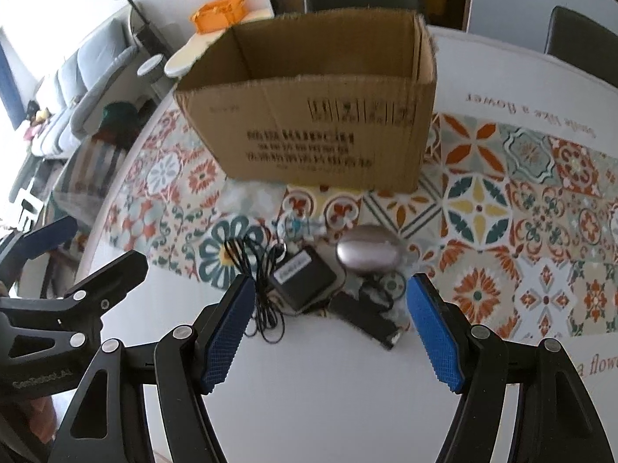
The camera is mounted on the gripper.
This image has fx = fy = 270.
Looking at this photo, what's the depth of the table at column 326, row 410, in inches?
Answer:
8.1 inches.
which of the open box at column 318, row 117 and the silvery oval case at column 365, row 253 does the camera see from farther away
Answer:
The silvery oval case.
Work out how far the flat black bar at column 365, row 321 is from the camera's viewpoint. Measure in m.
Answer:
0.217 meters.
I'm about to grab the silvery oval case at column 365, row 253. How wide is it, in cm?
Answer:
6.6 centimeters.
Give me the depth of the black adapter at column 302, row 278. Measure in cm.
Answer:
24.0 centimeters.
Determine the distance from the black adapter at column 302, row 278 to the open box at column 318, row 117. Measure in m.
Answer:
0.140 meters.
